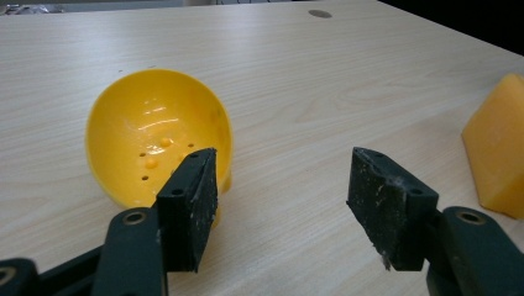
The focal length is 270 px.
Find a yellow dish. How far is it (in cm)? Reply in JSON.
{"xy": [158, 119], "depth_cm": 19.0}
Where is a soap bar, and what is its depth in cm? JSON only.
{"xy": [493, 130], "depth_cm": 22.6}
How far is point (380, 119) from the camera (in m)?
0.284
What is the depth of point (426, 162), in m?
0.242
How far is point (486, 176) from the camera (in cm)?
21.3
